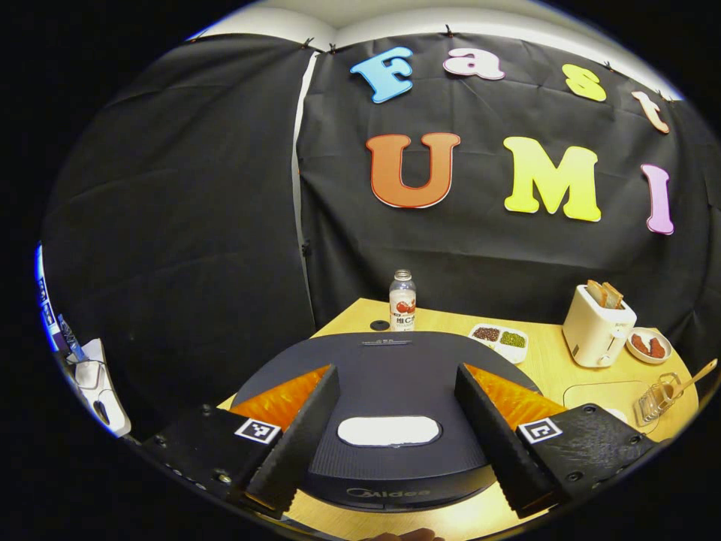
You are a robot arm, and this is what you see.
> I need to know: is the spot at pixel (x=538, y=357) over 0.3 metres from the camera? True or false?
true
> Please tell me the depth of the spot at pixel (x=441, y=268) as seen from the camera. Answer in meters. Number only.
0.726
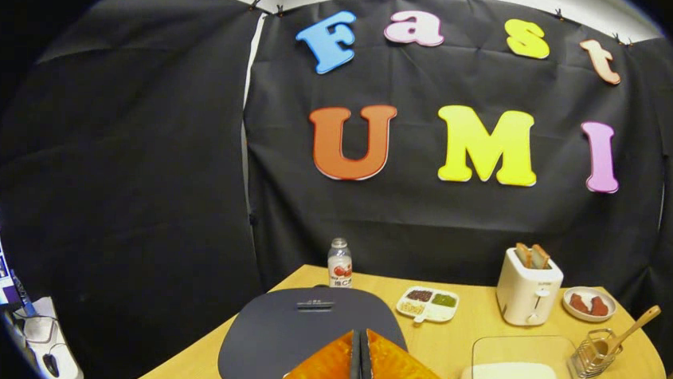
> I need to know: is the spot at pixel (x=397, y=289) over 0.3 metres from the camera? True or false?
true
> Please tell me the depth of the spot at pixel (x=176, y=149) as seen from the camera. Answer in meters. Number only.
0.764
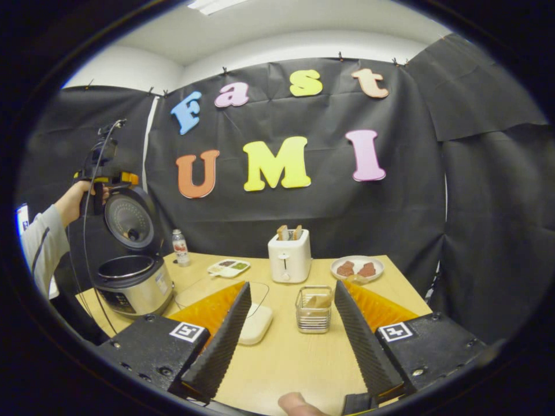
> I need to know: is the toaster at (x=289, y=260) over 0.2 metres from the camera? True or false?
true
> Please tell me the depth of the bottle at (x=180, y=247) as seen from the camera. Answer in meters. Number only.
0.762
